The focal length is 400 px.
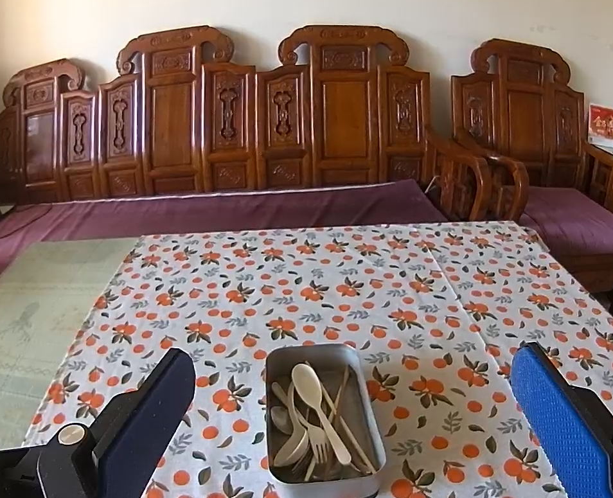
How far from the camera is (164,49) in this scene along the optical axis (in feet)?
4.588

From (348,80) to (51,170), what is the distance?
4.557ft

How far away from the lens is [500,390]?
18.90 inches

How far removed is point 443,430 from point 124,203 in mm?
1421

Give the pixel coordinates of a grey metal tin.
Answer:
(291,480)

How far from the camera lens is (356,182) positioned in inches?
61.19

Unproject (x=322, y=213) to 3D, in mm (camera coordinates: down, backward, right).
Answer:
(-120, -1318, 52)

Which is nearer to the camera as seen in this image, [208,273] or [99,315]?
[99,315]

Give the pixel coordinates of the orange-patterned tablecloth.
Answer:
[419, 290]

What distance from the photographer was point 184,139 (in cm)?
150.9

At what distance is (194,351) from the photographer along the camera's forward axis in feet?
1.931

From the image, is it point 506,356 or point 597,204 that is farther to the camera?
point 597,204

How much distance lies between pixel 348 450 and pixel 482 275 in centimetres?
48.5

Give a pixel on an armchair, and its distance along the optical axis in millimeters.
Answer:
(580, 213), 1209 millimeters

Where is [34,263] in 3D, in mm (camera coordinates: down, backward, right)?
(40, -841, -704)

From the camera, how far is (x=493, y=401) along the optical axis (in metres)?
0.467

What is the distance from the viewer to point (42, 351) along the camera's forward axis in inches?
22.45

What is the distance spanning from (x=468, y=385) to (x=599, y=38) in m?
1.917

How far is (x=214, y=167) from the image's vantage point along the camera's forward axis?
153.8cm

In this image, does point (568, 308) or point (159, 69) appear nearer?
point (568, 308)
